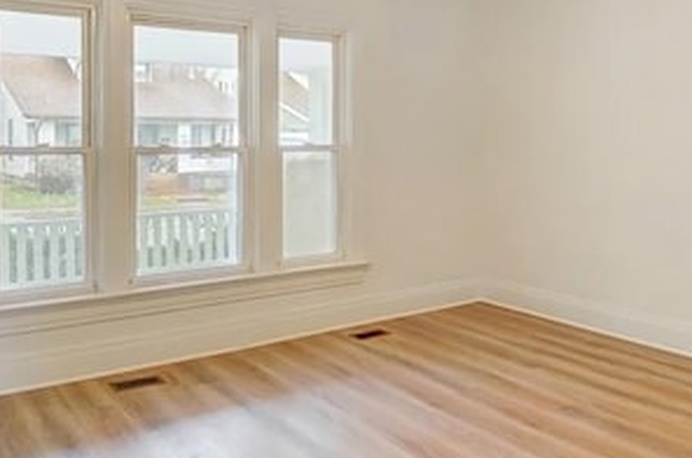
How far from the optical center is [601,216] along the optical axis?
15.1ft

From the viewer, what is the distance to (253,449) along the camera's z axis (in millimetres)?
2853

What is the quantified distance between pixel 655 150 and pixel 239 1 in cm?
276

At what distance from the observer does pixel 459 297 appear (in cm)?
532

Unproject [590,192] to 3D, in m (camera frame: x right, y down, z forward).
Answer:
(1.63, -0.28, 4.66)

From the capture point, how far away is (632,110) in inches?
172

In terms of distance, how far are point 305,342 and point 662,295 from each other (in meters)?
2.23

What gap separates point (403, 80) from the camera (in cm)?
478

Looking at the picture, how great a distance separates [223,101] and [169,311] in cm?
131

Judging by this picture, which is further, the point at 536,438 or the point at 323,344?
the point at 323,344

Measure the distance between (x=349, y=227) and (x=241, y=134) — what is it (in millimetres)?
1054

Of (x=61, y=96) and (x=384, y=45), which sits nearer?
(x=61, y=96)

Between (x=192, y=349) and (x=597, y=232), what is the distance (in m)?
2.78

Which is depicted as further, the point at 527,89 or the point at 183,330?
the point at 527,89

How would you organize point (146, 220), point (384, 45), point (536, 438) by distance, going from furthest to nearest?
point (384, 45)
point (146, 220)
point (536, 438)

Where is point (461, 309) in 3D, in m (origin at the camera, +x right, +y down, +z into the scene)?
(0.84, 0.57, 5.16)

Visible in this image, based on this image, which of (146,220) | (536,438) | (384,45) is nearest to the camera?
(536,438)

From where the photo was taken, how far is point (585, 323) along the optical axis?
476 cm

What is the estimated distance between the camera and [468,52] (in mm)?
5157

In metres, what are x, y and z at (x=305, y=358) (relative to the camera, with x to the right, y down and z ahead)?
(-0.27, 0.74, 3.97)

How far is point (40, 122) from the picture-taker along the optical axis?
3.27m

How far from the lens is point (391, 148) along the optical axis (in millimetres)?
4767

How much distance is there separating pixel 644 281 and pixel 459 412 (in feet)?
5.98
